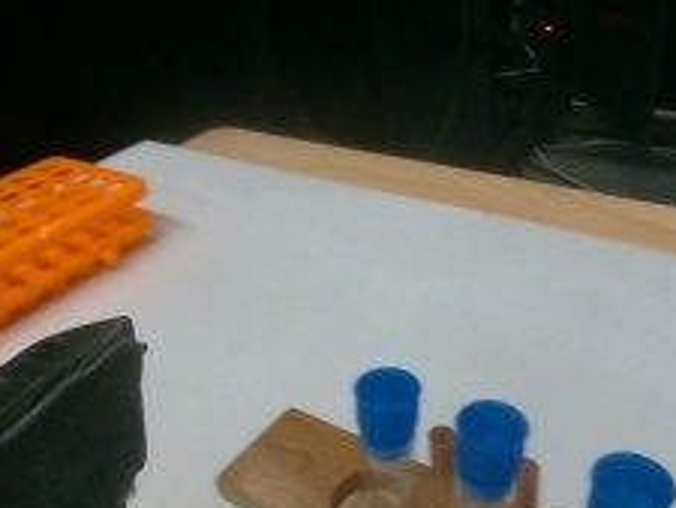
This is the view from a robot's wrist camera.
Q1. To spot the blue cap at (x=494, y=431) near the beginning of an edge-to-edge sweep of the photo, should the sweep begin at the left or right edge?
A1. right

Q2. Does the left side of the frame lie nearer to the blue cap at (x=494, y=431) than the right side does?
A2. no

